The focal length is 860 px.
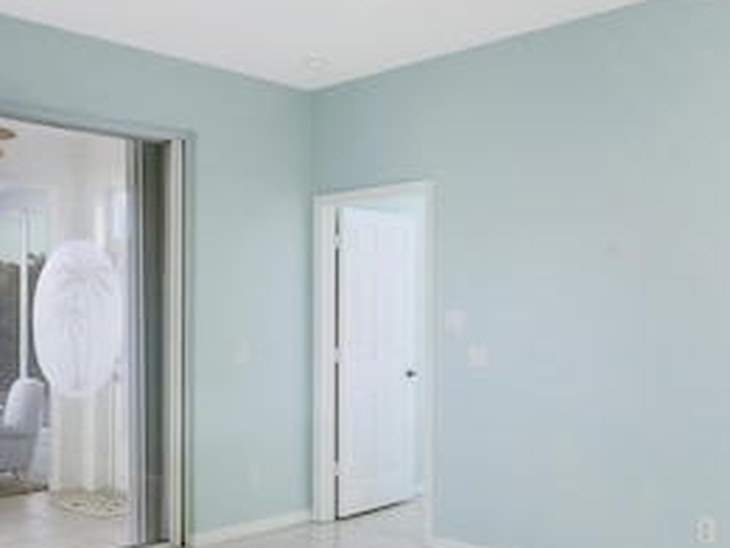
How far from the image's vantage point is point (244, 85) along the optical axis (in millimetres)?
5318

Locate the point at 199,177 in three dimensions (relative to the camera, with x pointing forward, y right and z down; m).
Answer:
(5.01, -0.98, -0.56)

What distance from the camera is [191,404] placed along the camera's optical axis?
193 inches

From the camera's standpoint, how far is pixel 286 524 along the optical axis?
17.6ft

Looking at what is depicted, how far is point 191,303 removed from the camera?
4954 millimetres

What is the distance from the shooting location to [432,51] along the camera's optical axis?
4.97 metres

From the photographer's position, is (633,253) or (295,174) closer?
(633,253)

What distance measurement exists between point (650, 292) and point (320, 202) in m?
2.24

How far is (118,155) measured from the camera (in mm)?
4803

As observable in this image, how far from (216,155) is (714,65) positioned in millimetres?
2665

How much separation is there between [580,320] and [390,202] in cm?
207

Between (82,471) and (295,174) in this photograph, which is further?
(295,174)

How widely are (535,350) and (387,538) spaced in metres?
1.53

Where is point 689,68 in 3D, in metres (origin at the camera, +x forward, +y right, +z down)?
(4.15, 1.46, -0.92)

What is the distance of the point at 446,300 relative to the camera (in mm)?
4966

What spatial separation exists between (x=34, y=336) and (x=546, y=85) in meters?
2.97

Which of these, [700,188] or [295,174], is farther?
[295,174]

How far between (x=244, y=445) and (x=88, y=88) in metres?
2.27

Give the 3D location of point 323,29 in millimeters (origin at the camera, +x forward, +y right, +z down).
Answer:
(4501, -232, -1245)

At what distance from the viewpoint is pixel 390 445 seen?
6019mm

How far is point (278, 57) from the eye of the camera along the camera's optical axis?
4981mm
